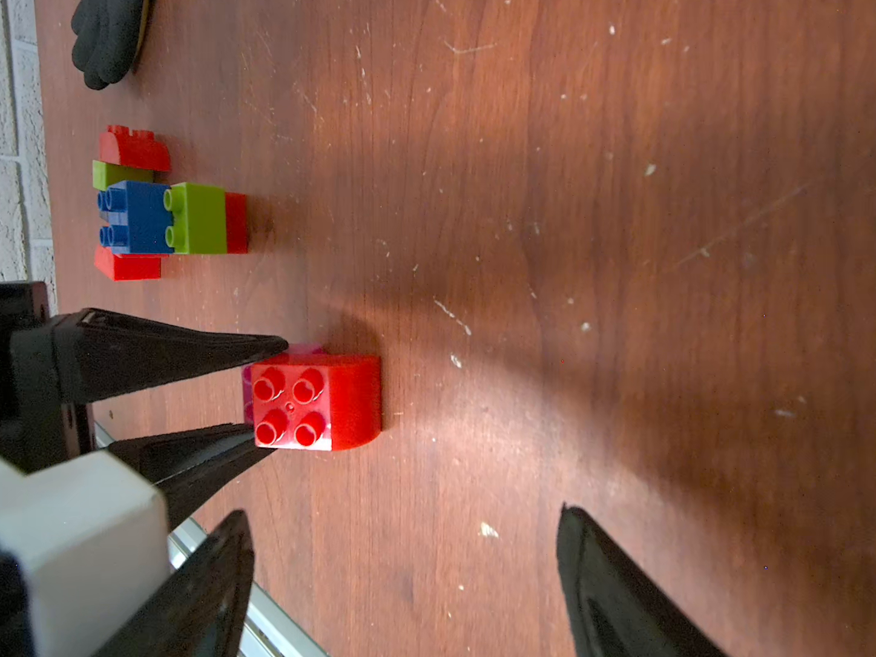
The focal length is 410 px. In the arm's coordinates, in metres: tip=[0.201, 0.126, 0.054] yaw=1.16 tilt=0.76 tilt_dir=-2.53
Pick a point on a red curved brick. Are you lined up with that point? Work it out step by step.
Red curved brick: at (316, 400)
Going straight down, the gripper lands at: (508, 454)
Error right in the picture ≈ -0.066 m
Error up in the picture ≈ 0.009 m
Picture right, in the arm's axes = (cos(yaw), sin(yaw)) = (cos(1.16), sin(1.16)) = (0.399, 0.917)
Picture up, in the arm's axes = (-sin(yaw), cos(yaw)) = (-0.917, 0.399)
Move = error right × picture right + error up × picture up = -0.066 × (0.399, 0.917) + 0.009 × (-0.917, 0.399) = (-0.035, -0.057) m
Goal = tip + move = (0.201, 0.126) + (-0.035, -0.057) = (0.166, 0.069) m
Distance to move = √((-0.035)² + (-0.057)²) = 0.067 m
Lined up (within 0.02 m)? 0.067 ≥ 0.02, so no
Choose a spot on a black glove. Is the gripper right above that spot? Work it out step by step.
Black glove: at (112, 14)
Going straight down, the gripper lands at: (508, 454)
Error right in the picture ≈ -0.287 m
Error up in the picture ≈ 0.213 m
Picture right, in the arm's axes = (cos(yaw), sin(yaw)) = (cos(1.16), sin(1.16)) = (0.399, 0.917)
Picture up, in the arm's axes = (-sin(yaw), cos(yaw)) = (-0.917, 0.399)
Move = error right × picture right + error up × picture up = -0.287 × (0.399, 0.917) + 0.213 × (-0.917, 0.399) = (-0.310, -0.178) m
Goal = tip + move = (0.201, 0.126) + (-0.310, -0.178) = (-0.109, -0.052) m
Distance to move = √((-0.310)² + (-0.178)²) = 0.357 m
Lined up (within 0.02 m)? 0.357 ≥ 0.02, so no
